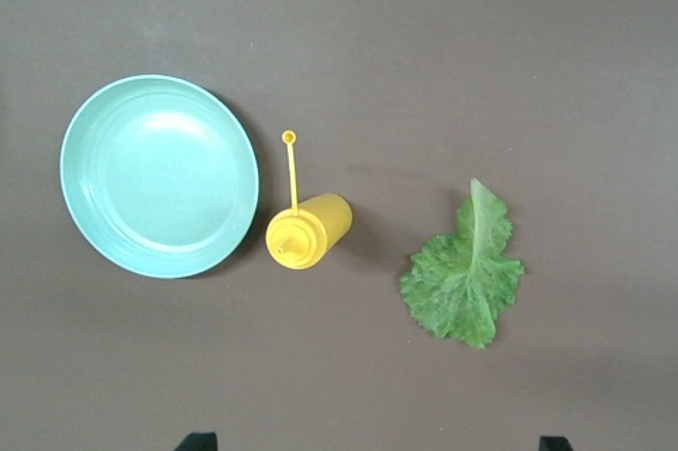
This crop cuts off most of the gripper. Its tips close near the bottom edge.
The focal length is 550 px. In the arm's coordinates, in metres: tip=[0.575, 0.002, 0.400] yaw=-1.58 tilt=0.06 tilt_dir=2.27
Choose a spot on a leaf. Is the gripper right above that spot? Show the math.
Leaf: pixel (458, 286)
Going straight down, the gripper lands at: (421, 248)
Error right in the image ~ 0.037 m
Error up in the image ~ -0.037 m
Image right, in the arm's axes = (cos(yaw), sin(yaw)) = (cos(-1.58), sin(-1.58)) = (-0.009, -1.000)
Image up, in the arm's axes = (-sin(yaw), cos(yaw)) = (1.000, -0.009)
Move = error right * image right + error up * image up = 0.037 * (-0.009, -1.000) + (-0.037) * (1.000, -0.009) = (-0.037, -0.037) m
Goal = tip + move = (0.575, 0.002) + (-0.037, -0.037) = (0.538, -0.035) m
Distance to move = sqrt((-0.037)**2 + (-0.037)**2) = 0.052 m
Lined up (within 0.02 m)? 0.052 >= 0.02, so no
